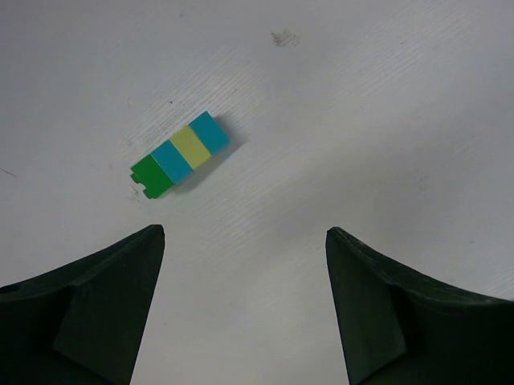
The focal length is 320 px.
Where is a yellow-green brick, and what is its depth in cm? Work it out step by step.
Pixel: (186, 142)
Endpoints: (178, 131), (203, 163)
Span in pixels = √((203 − 178)² + (163 − 131)²) = 41 px
Physical span ≈ 3.2 cm
Depth = focal length × physical span / span in pixels = 320 × 3.2 / 41 = 25.0 cm
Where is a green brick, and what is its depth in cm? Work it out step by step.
Pixel: (148, 174)
Endpoints: (138, 162), (162, 193)
Span in pixels = √((162 − 138)² + (193 − 162)²) = 39 px
Physical span ≈ 3.0 cm
Depth = focal length × physical span / span in pixels = 320 × 3.0 / 39 = 24.6 cm
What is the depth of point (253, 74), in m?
0.270
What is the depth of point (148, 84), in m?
0.280
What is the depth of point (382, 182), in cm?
27.7
